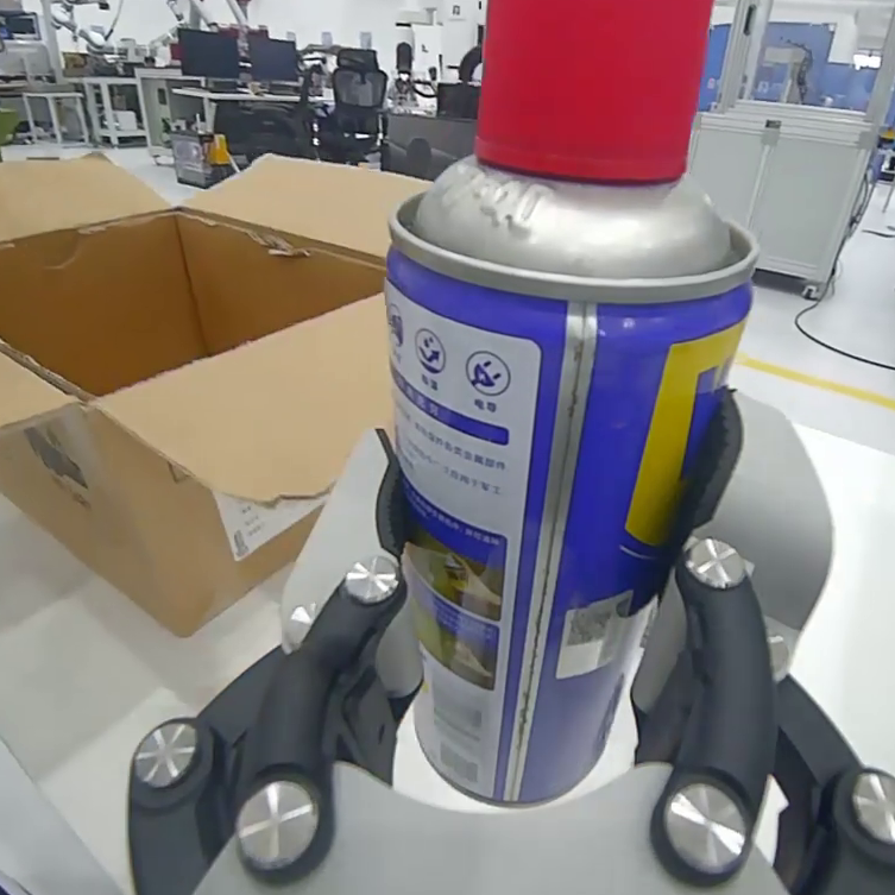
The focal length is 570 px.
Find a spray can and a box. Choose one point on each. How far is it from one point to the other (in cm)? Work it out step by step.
Spray can: at (567, 294), depth ≈ 7.7 cm
Box: at (165, 380), depth ≈ 25.2 cm
Gap in the image plane ≈ 17.1 cm
Depth gap = 25.2 - 7.7 = 17.5 cm
Straight-line distance = √(gap in the image plane² + depth gap²) = √(17.1² + 17.5²) = 24.5 cm
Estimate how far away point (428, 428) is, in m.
0.094
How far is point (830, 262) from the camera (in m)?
2.862
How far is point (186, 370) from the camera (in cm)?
26.2
